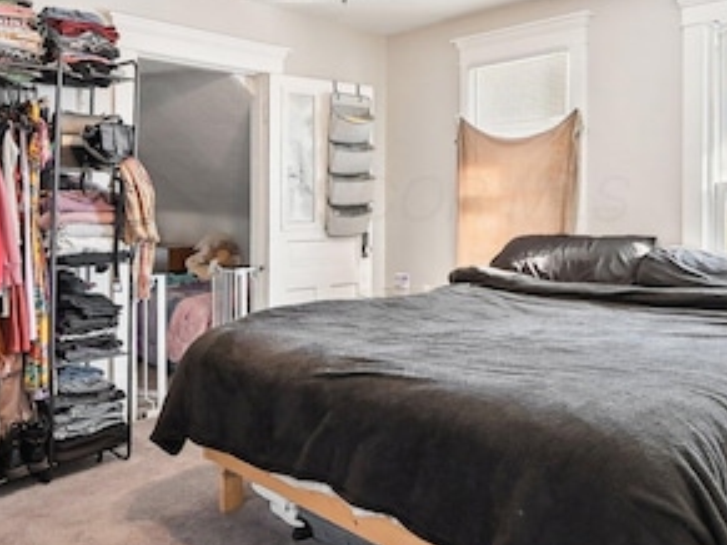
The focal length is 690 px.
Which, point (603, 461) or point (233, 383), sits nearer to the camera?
point (603, 461)

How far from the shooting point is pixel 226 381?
7.88 ft

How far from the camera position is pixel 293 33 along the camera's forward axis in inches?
178

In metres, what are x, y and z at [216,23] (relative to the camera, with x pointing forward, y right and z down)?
(4.17, -0.85, -1.49)

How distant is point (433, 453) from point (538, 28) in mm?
3081

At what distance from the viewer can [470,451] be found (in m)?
1.61

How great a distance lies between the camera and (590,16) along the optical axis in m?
3.70

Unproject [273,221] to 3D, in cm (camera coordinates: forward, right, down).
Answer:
(448, -53, -34)

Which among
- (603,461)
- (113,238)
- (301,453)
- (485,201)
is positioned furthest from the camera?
(485,201)

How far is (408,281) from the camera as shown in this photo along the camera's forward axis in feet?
16.4

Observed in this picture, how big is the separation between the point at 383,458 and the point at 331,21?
3615 mm

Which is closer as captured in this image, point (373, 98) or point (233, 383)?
point (233, 383)

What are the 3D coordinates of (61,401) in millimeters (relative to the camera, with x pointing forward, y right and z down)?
(3310, -1260, 529)

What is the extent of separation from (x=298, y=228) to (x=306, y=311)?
1.83 meters

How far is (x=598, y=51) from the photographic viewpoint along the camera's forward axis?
3.70 metres

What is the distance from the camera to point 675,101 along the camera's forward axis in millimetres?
3360

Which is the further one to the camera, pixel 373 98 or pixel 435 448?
pixel 373 98

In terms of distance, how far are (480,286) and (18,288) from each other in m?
2.04

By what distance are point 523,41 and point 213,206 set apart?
299cm

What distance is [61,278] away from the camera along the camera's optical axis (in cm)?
336

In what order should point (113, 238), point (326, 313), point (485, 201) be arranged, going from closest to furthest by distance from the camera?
point (326, 313)
point (113, 238)
point (485, 201)

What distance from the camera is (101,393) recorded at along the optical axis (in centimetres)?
343

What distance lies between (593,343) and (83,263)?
2.30m
